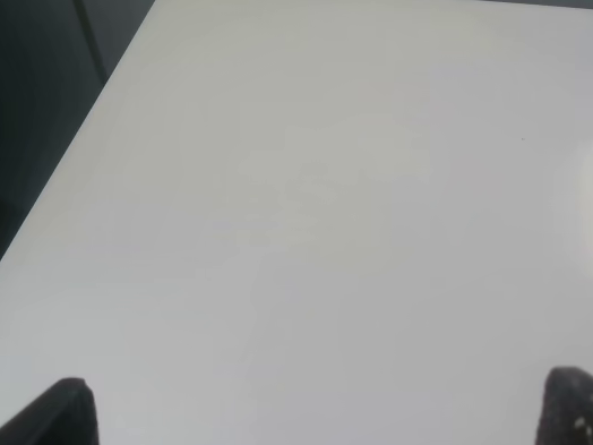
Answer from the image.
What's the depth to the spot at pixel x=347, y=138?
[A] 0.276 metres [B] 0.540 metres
[B] 0.540 metres
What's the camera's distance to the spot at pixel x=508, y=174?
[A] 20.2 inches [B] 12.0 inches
[A] 20.2 inches
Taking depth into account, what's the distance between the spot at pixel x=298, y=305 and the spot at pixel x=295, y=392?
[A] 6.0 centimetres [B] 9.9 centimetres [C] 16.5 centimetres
[A] 6.0 centimetres
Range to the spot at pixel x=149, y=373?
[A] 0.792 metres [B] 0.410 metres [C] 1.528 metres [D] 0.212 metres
[B] 0.410 metres
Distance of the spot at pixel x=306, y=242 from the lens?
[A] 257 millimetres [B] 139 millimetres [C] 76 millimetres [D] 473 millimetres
[D] 473 millimetres
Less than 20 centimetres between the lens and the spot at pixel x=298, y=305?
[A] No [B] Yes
[A] No
